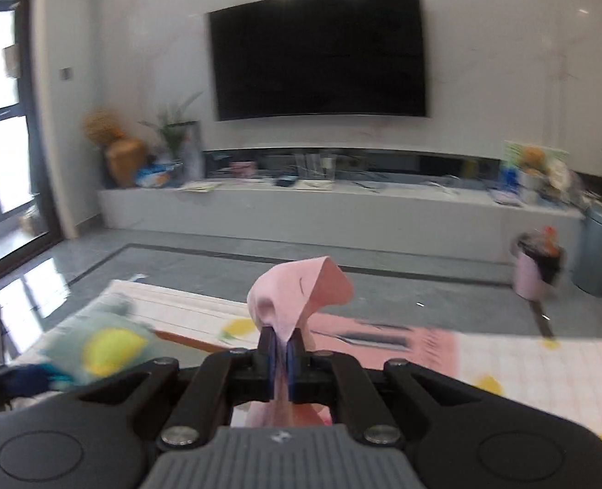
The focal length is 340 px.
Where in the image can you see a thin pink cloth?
(299, 291)

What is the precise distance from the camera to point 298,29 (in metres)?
1.52

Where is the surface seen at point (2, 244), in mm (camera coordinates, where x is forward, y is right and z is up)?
(1984, -2361, 25)

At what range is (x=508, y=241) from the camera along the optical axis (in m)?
1.48

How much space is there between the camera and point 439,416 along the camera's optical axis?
6.1 centimetres

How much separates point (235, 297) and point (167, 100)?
1399 mm

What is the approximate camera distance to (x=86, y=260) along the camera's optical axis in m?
1.87

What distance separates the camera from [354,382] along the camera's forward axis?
0.08m

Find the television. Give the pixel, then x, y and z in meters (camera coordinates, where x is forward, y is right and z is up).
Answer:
(320, 54), at (1.553, 0.106, 0.953)

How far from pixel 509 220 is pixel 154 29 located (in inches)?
93.01

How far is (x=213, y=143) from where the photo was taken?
2036 millimetres

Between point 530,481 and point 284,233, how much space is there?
1831 millimetres

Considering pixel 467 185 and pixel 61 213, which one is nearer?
pixel 467 185

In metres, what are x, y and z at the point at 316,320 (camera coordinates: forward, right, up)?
(0.613, 0.028, -0.136)

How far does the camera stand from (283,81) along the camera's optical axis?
5.479 ft

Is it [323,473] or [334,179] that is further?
[334,179]

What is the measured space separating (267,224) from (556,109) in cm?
173.0

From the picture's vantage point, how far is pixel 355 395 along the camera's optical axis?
0.236 feet

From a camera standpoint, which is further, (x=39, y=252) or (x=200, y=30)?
(x=39, y=252)
